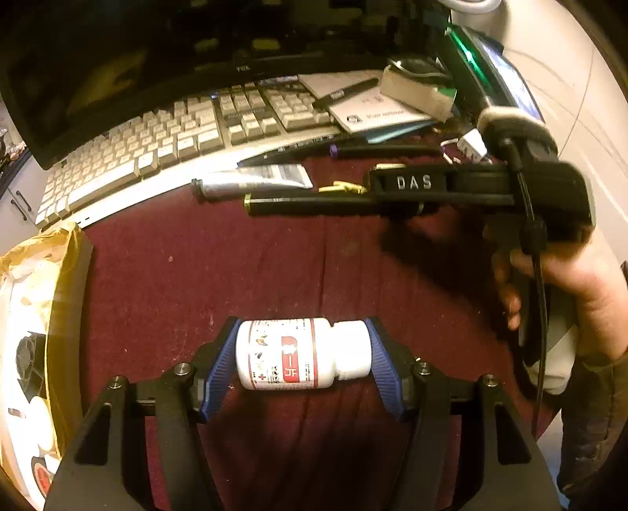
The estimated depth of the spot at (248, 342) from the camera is 0.099 meters.
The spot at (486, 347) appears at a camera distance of 0.123 meters.
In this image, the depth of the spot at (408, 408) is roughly 0.059 meters.
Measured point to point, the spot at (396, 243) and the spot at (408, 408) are 0.132 meters apart.
